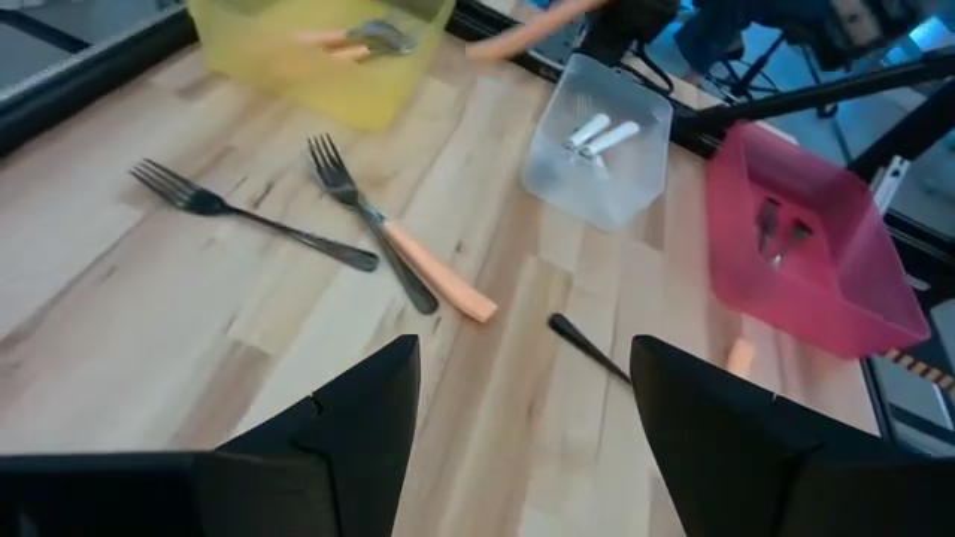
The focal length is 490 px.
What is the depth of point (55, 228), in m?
0.302
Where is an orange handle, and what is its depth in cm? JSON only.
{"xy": [463, 296], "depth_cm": 36.3}
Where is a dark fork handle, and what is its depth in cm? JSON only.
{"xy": [420, 293], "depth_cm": 36.4}
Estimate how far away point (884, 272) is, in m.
0.504
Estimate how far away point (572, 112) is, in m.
0.560
